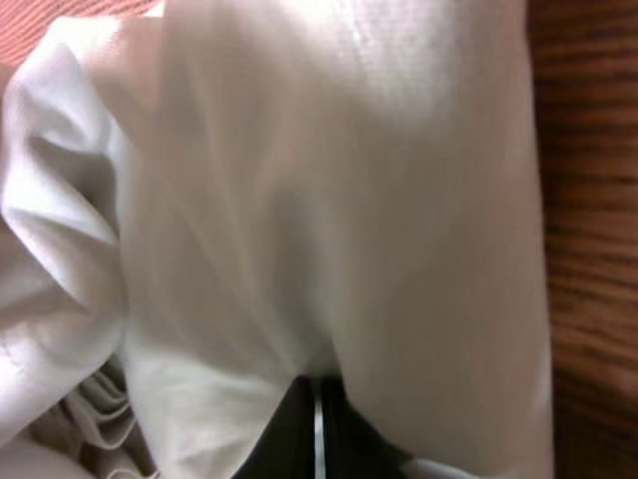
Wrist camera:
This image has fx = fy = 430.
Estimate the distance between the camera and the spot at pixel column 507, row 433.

About 2.9 inches.

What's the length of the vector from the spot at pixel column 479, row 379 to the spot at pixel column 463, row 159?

About 1.5 inches.

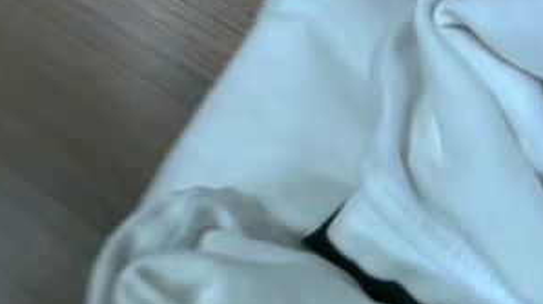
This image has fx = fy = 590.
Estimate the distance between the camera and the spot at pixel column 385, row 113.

About 6.8 inches.

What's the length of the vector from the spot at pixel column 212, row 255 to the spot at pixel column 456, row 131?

About 3.0 inches.

